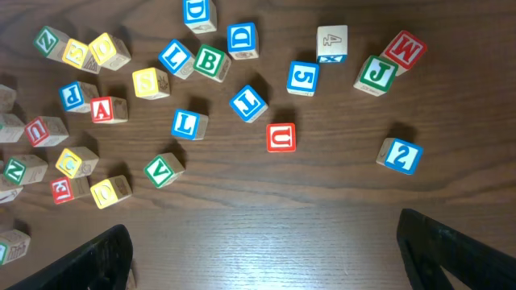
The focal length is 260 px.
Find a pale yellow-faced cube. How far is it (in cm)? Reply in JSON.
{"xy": [149, 77], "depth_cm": 30.4}
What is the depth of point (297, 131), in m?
0.307
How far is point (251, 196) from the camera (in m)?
0.319
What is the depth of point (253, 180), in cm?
31.8
